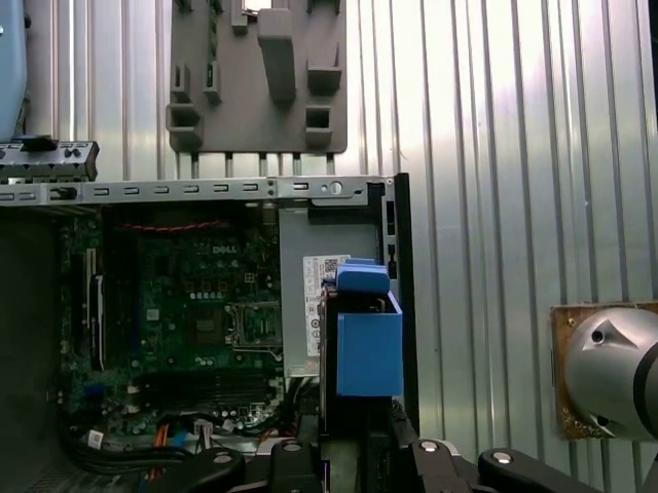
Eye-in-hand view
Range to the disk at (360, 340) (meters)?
Around 0.125 meters
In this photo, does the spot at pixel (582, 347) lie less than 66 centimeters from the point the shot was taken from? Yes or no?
Yes
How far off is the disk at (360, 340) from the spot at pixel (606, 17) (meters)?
Around 0.606 meters
